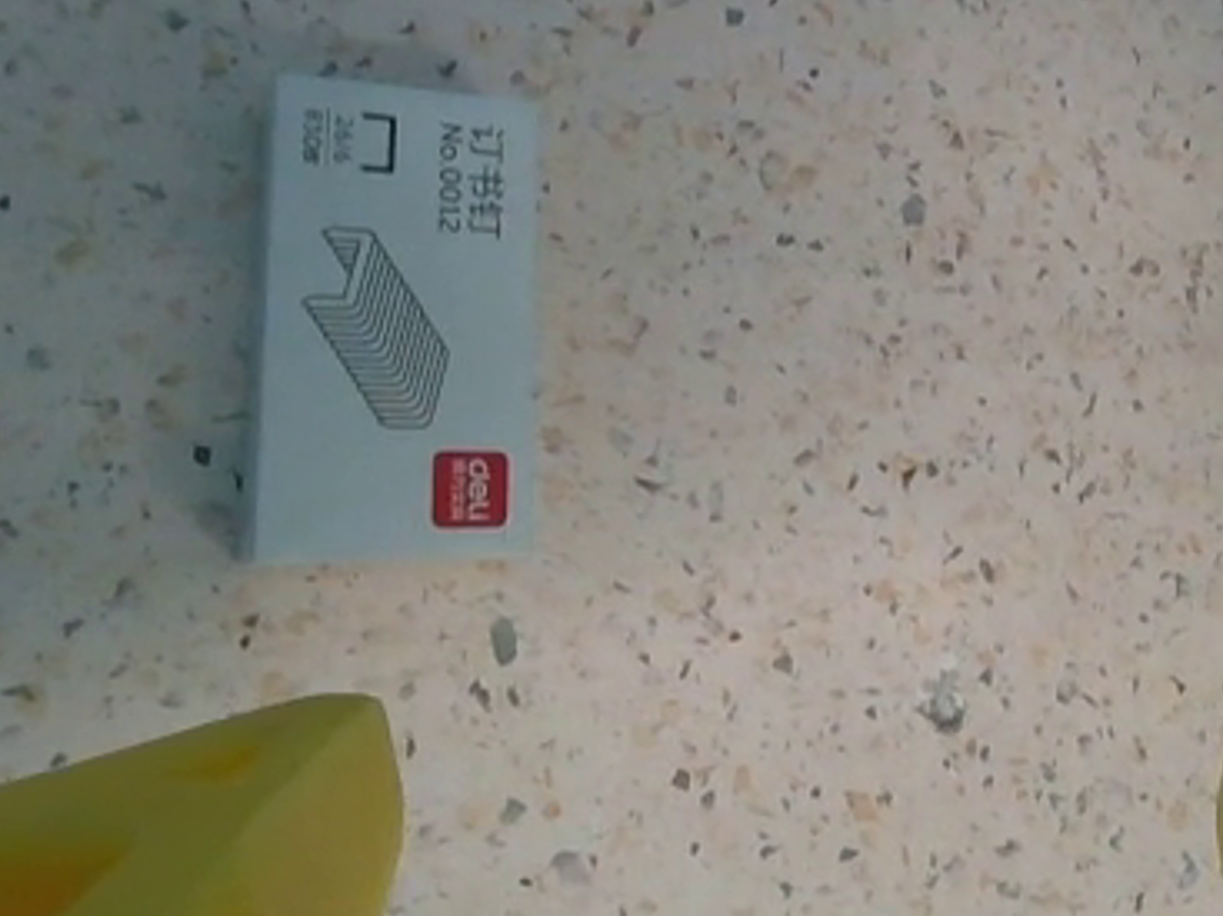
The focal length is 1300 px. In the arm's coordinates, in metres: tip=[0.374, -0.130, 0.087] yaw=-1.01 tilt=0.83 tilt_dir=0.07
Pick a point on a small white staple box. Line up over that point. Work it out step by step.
Small white staple box: pixel (401, 201)
Going straight down, the gripper lands at: (524, 698)
Offset right in the picture ≈ -0.023 m
Offset up in the picture ≈ 0.056 m
Picture right, in the arm's axes = (cos(yaw), sin(yaw)) = (cos(-1.01), sin(-1.01)) = (0.532, -0.847)
Picture up, in the arm's axes = (-sin(yaw), cos(yaw)) = (0.847, 0.532)
Move = offset right × picture right + offset up × picture up = -0.023 × (0.532, -0.847) + 0.056 × (0.847, 0.532) = (0.035, 0.049) m
New position = tip + move = (0.374, -0.130) + (0.035, 0.049) = (0.409, -0.081) m
Length of the move = √(0.035² + 0.049²) = 0.060 m
Lined up already (within 0.02 m)? 0.060 ≥ 0.02, so no
